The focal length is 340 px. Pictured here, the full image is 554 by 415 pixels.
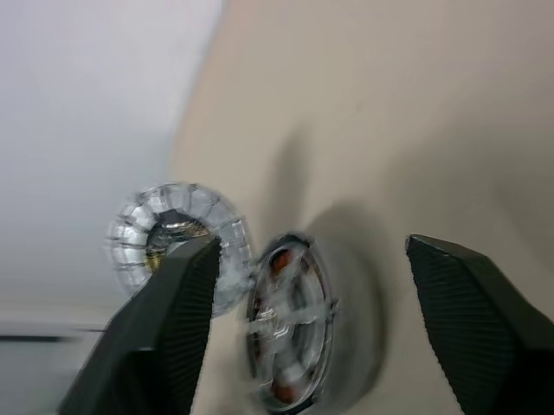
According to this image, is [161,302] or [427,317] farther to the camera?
[427,317]

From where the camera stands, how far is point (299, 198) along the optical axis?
23.1 centimetres

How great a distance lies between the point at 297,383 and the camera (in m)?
0.152

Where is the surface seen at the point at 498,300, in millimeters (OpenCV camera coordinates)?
(44, 18, 67)

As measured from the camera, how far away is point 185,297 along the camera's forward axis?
0.069 m

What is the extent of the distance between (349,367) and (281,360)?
0.042 meters

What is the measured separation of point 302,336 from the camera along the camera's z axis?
15.4 centimetres

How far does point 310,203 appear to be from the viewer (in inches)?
8.64

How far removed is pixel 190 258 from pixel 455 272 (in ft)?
0.198

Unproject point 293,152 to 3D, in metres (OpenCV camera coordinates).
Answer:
(0.014, -0.040, 0.252)

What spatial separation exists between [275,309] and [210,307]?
10.2 centimetres

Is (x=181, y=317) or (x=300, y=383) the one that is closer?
(x=181, y=317)

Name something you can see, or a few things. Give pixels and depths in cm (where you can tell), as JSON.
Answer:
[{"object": "housing", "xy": [290, 328], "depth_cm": 16.6}, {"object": "lid", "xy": [177, 238]}]

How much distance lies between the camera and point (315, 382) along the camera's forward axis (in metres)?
0.139

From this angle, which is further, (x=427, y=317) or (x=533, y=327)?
(x=427, y=317)

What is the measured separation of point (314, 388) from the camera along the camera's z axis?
5.47 inches

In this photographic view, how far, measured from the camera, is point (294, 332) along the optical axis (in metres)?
0.161

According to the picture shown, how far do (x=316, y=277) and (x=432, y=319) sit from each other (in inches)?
2.79
